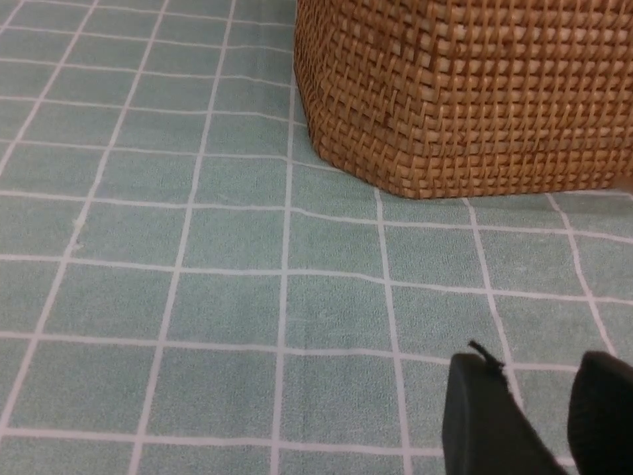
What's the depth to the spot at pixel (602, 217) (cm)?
32.3 centimeters
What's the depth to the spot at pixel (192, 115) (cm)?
35.1 centimeters
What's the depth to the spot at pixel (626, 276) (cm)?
29.5 centimeters
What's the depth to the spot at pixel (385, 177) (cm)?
31.4 centimeters
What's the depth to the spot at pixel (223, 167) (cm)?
32.1 centimeters
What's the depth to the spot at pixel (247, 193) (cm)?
30.9 centimeters
